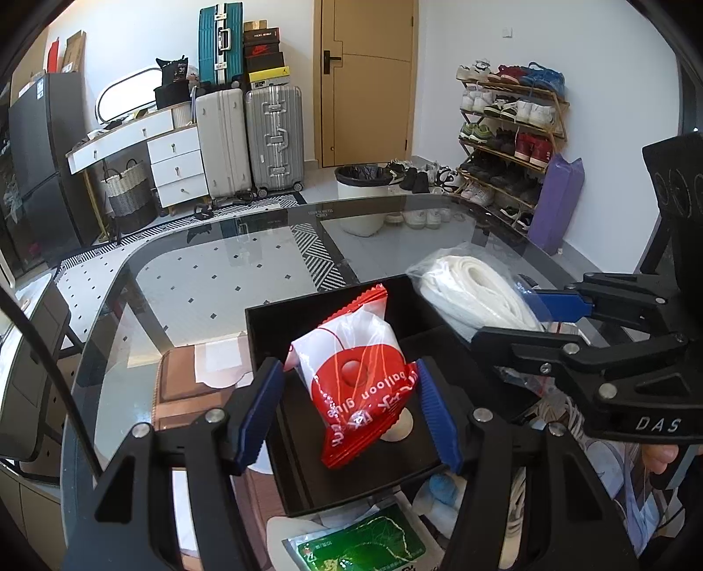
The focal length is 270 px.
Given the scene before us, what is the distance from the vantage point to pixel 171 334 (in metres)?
0.23

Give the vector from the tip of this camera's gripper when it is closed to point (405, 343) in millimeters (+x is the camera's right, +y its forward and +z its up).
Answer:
(47, 95, -9)

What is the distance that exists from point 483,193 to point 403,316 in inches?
67.20

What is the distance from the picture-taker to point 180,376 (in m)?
0.19

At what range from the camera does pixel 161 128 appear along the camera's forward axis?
1087 mm

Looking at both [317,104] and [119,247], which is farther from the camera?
[317,104]

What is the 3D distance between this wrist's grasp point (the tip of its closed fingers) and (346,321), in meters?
0.02

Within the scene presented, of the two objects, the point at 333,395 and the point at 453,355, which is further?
the point at 453,355

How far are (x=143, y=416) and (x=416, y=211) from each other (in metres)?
0.53

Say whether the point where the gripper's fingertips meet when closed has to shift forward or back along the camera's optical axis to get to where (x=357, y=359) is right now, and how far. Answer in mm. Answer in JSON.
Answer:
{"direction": "back", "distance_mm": 20}

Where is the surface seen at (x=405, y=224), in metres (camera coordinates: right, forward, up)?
(0.096, 0.452, 0.117)

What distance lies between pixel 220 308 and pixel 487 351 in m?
0.25

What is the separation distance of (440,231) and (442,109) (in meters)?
2.04

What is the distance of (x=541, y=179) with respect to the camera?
1142mm

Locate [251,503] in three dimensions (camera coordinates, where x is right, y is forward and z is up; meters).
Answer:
(-0.063, 0.124, -0.134)

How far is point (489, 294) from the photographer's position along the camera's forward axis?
123 millimetres

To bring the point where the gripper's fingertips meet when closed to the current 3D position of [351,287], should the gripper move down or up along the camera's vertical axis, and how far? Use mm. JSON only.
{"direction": "up", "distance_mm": 37}

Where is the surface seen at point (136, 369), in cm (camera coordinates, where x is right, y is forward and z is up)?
(-21.0, 19.5, -7.6)

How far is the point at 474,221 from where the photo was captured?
48.5 centimetres

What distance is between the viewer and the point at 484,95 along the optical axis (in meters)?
1.11

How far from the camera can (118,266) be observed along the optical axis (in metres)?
1.08

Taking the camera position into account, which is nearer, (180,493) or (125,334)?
(180,493)

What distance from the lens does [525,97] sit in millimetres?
927

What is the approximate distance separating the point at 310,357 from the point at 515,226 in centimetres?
159.4

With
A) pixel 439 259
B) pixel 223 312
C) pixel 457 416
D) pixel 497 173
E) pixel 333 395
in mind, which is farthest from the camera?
pixel 497 173

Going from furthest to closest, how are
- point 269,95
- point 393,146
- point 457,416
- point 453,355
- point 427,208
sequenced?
point 393,146 > point 269,95 > point 427,208 > point 453,355 > point 457,416

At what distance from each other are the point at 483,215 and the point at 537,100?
45.54 inches
